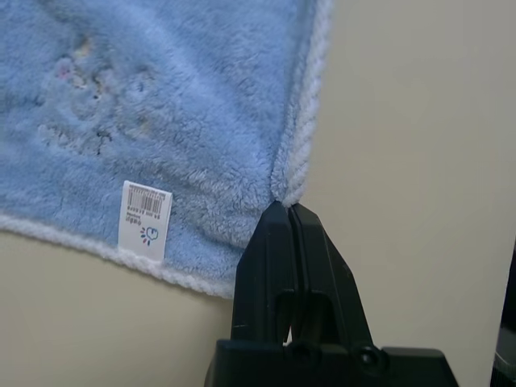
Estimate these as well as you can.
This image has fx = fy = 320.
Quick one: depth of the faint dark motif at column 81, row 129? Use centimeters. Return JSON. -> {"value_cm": 13.2}
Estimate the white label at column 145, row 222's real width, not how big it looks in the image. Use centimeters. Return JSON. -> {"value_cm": 2.1}
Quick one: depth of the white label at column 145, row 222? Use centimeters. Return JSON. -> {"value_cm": 13.1}
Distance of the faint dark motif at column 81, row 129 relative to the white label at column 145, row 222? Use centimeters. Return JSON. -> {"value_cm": 4.7}
